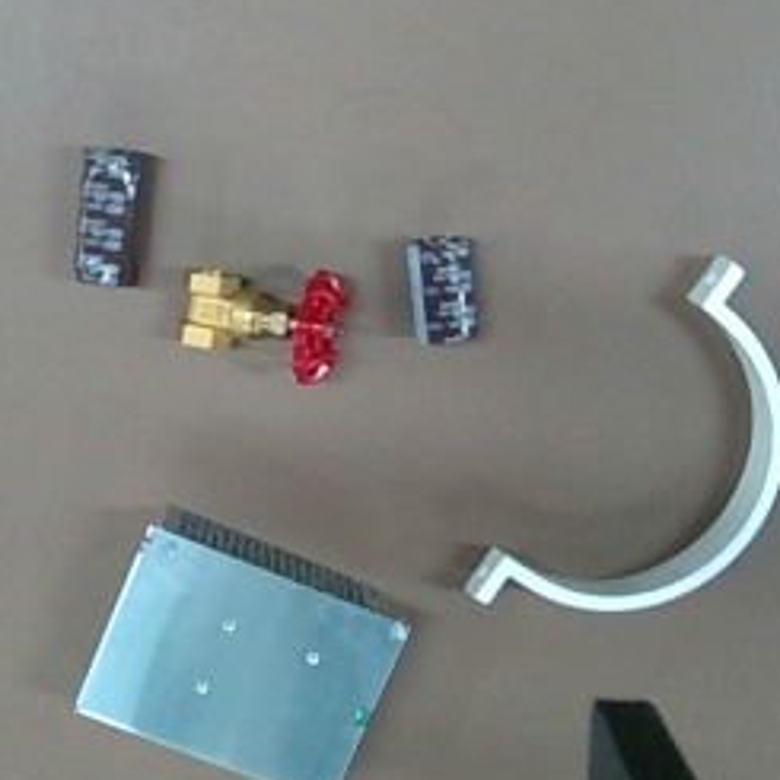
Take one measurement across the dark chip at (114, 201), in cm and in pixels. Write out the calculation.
Physical span ~ 6.1 cm
Opposite edges: (108, 285), (118, 149)
Apparent span = sqrt((118 - 108)**2 + (285 - 149)**2) = 136 px
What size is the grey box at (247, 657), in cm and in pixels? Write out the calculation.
Physical span ~ 12.9 cm
Opposite edges: (119, 605), (375, 710)
Apparent span = sqrt((375 - 119)**2 + (710 - 605)**2) = 277 px
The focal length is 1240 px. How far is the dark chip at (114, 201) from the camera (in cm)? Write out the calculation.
Depth = focal length * physical span / apparent span = 1240 * 6.1 / 136 = 55.6 cm
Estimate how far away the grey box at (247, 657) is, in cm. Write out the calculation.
Depth = focal length * physical span / apparent span = 1240 * 12.9 / 277 = 57.7 cm
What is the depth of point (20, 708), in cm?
61.1
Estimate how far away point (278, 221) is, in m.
0.581
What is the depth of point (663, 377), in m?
0.594
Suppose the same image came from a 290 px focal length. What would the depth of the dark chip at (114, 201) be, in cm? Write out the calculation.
Depth = focal length * physical span / apparent span = 290 * 6.1 / 136 = 13.0 cm
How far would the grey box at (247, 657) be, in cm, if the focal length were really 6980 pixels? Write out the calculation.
Depth = focal length * physical span / apparent span = 6980 * 12.9 / 277 = 325.1 cm
